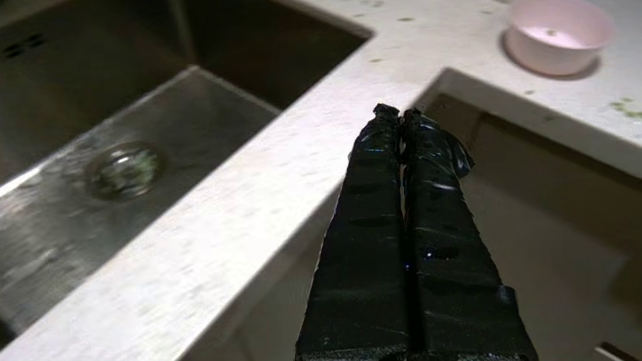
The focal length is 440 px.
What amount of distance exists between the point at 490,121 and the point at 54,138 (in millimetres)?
640

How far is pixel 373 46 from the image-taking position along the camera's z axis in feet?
1.709

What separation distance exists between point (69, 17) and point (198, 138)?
24.3 centimetres

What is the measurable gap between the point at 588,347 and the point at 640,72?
0.468 meters

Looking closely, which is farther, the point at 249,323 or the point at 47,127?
the point at 47,127

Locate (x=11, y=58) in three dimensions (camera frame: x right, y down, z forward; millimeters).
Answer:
(-409, -164, 615)

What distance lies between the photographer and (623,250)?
1.740 feet

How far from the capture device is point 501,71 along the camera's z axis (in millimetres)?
489

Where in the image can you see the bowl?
(557, 33)

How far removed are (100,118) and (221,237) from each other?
50.5 centimetres

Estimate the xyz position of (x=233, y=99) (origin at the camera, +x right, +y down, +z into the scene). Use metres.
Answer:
(-0.151, -0.144, 0.789)

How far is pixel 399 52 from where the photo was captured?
1.682ft

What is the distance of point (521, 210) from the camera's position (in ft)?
1.944

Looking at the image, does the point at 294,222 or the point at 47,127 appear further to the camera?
the point at 47,127

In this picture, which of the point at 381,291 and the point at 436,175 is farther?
the point at 436,175

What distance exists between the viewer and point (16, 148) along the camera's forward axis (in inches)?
26.63

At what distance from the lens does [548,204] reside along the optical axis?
1.819 ft

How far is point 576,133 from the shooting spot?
449 mm
